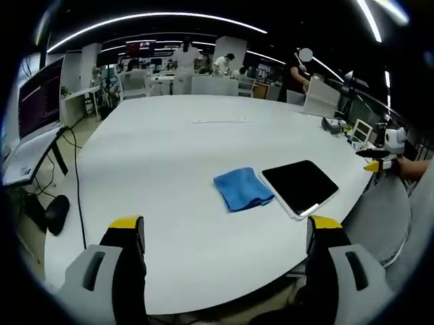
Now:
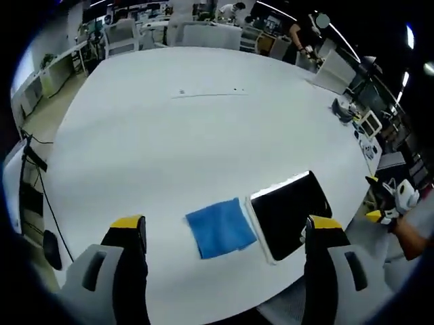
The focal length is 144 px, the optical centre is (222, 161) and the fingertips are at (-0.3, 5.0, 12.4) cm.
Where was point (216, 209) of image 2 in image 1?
[237, 172]
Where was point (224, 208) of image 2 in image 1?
[243, 174]
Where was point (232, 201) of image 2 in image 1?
[248, 168]
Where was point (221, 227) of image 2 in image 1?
[243, 186]
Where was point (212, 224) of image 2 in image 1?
[235, 183]
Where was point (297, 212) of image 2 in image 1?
[306, 183]
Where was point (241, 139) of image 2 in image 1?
[249, 143]
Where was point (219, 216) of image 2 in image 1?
[240, 177]
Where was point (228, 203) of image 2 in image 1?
[245, 169]
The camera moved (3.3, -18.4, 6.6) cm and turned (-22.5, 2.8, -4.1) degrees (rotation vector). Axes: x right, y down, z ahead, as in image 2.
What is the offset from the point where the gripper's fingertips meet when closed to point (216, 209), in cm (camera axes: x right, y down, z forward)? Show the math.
Same point in image 1: (237, 172)
Lens distortion: small
Corrected for the turn = (237, 172) rotated by (22.5, -2.8, 4.1) degrees = (232, 115)
Parallax in y = 115 - 209 = -94 px
Pixels from centre = 115 - 161 = -46 px
Depth = (focal length * move down - pixels from centre * move ahead) / parallax = (144 * (-18.4) - (-46) * 6.6) / (-94) = (-2649.6 - (-303.6)) / (-94) = -2346 / (-94) = 25.0 cm
Right of the camera ≈ -1.0 cm
Down from the camera ≈ 8.7 cm
Offset = (right, down, depth) - fingertips = (-1.0, 8.7, 25.0) - (-0.3, 5.0, 12.4) = (-0.7, 3.7, 12.6) cm
Between the fingers? no
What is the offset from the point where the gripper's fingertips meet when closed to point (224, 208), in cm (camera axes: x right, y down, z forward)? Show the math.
Same point in image 1: (243, 174)
Lens distortion: small
Corrected for the turn = (243, 174) rotated by (22.5, -2.8, 4.1) degrees = (238, 117)
Parallax in y = 117 - 208 = -91 px
Pixels from centre = 117 - 161 = -44 px
Depth = (focal length * move down - pixels from centre * move ahead) / parallax = (144 * (-18.4) - (-44) * 6.6) / (-91) = (-2649.6 - (-290.4)) / (-91) = -2359.2 / (-91) = 25.9 cm
Right of the camera ≈ 0.4 cm
Down from the camera ≈ 8.8 cm
Offset = (right, down, depth) - fingertips = (0.4, 8.8, 25.9) - (-0.3, 5.0, 12.4) = (0.7, 3.8, 13.5) cm
Between the fingers? no
